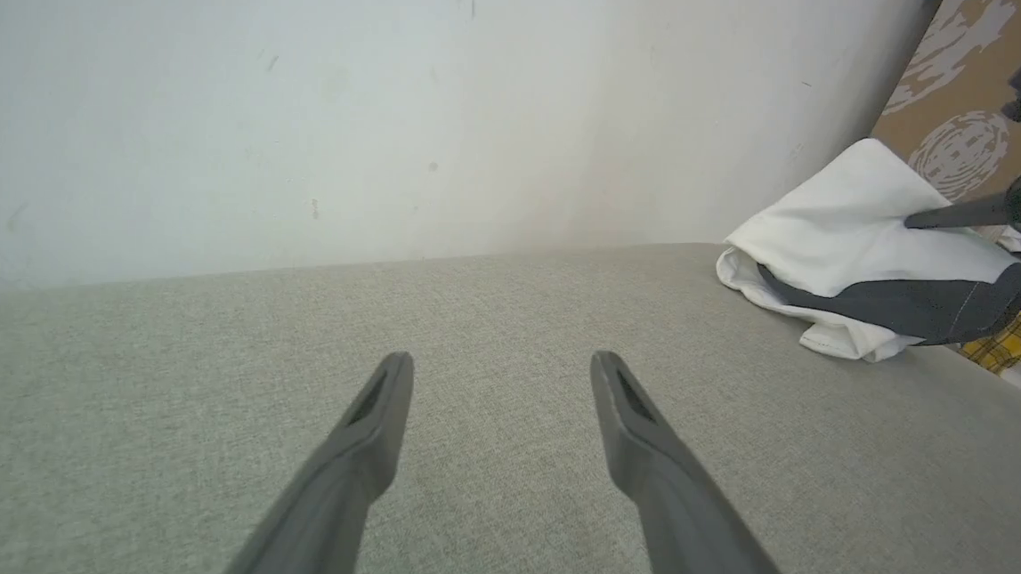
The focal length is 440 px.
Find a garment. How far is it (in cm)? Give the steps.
Position in the image: (866, 275)
Edge pixels: (809, 347), (941, 195)
Span in pixels = √((941 − 809)² + (347 − 195)²) = 201 px
Physical span ≈ 14.0 cm
Distance from the camera = focal length × physical span ÷ span in pixels = 440 × 14.0 ÷ 201 = 30.6 cm
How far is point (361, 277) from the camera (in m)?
0.300
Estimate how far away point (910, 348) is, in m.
0.380
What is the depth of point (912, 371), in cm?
33.8
